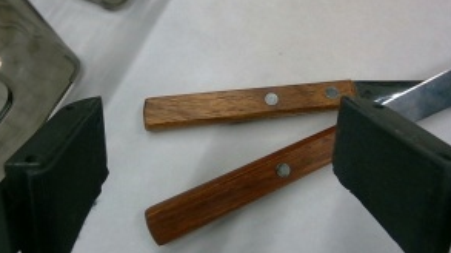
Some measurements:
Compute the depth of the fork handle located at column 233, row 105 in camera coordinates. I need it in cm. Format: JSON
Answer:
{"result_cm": 15.7}
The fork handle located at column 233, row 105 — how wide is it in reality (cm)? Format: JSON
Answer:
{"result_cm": 1.3}
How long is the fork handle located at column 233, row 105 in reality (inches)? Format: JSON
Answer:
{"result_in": 3.9}
